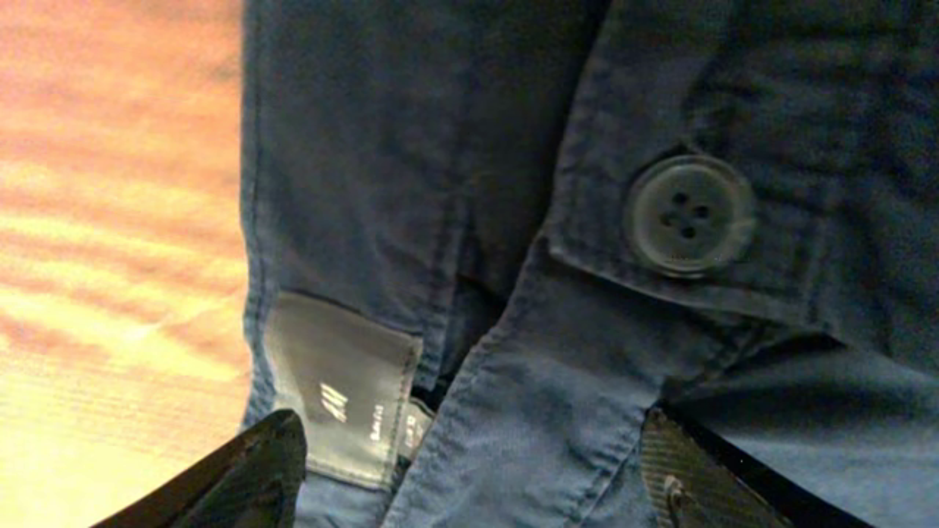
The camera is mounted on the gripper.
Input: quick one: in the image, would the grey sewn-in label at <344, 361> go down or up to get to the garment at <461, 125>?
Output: up
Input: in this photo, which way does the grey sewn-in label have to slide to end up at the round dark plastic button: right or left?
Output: right
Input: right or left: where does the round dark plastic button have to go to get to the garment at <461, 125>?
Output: left
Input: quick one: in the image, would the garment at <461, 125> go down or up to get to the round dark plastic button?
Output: down
